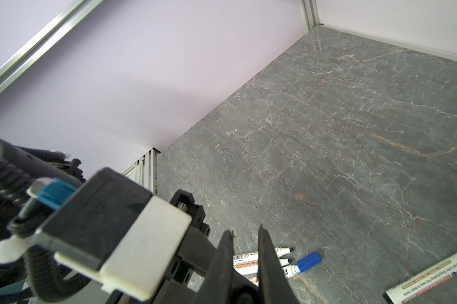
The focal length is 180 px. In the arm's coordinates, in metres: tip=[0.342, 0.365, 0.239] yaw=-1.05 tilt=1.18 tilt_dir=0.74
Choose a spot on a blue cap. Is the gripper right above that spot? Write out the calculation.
Blue cap: pixel (310, 260)
Where the gripper would land: (320, 269)
Gap right in the image ~ -0.009 m
Gap up in the image ~ 0.010 m
Image right, in the arm's axes = (cos(yaw), sin(yaw)) = (cos(-1.05), sin(-1.05)) = (0.498, -0.867)
Image up, in the arm's axes = (-sin(yaw), cos(yaw)) = (0.867, 0.498)
Move = gap right * image right + gap up * image up = -0.009 * (0.498, -0.867) + 0.010 * (0.867, 0.498) = (0.004, 0.013) m
Goal = tip + move = (0.342, 0.365) + (0.004, 0.013) = (0.346, 0.378) m
Length of the move = sqrt(0.004**2 + 0.013**2) = 0.014 m
Lined up (within 0.02 m)? 0.014 < 0.02, so yes
